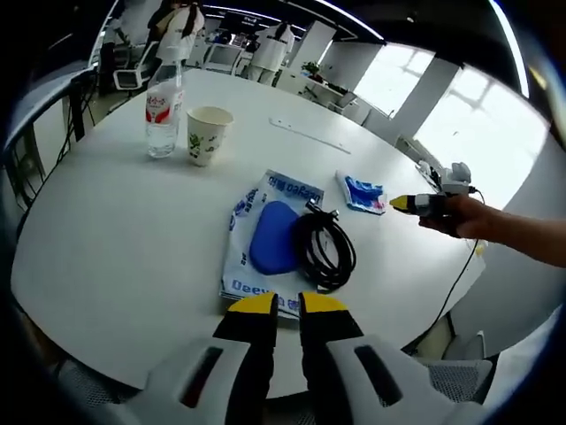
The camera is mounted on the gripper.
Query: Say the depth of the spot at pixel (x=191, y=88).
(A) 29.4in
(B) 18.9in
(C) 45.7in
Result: B
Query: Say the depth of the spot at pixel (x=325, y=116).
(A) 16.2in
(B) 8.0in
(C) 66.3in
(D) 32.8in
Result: D
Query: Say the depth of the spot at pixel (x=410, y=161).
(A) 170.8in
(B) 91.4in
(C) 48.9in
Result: C
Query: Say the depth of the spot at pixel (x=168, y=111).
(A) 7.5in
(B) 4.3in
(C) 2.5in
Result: A
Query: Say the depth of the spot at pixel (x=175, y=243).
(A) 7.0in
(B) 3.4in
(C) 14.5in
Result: A
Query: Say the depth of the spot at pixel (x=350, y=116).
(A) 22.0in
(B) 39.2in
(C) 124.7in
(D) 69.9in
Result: C
